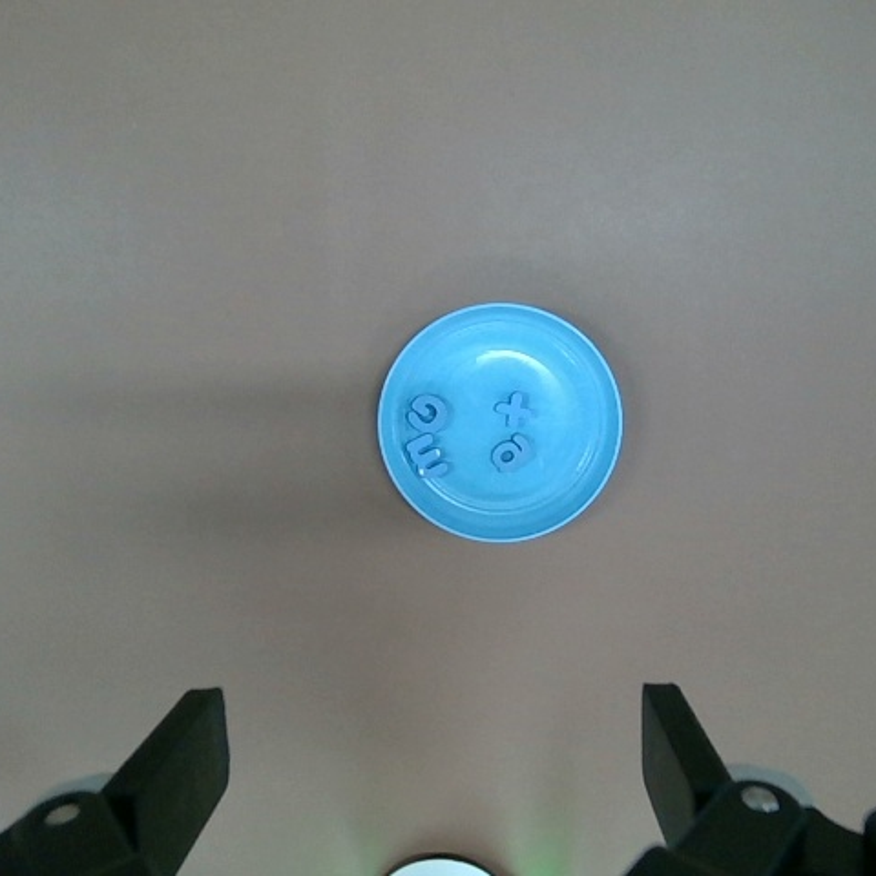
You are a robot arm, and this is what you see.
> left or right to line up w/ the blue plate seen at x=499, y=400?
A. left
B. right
B. right
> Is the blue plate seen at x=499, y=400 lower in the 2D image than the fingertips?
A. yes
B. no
B. no
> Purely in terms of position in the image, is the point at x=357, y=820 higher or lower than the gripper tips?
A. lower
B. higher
A. lower
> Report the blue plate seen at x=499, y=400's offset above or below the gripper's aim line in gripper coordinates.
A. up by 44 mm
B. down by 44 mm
A. up by 44 mm
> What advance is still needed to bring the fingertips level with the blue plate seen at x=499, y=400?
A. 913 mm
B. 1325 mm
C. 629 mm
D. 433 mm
D. 433 mm
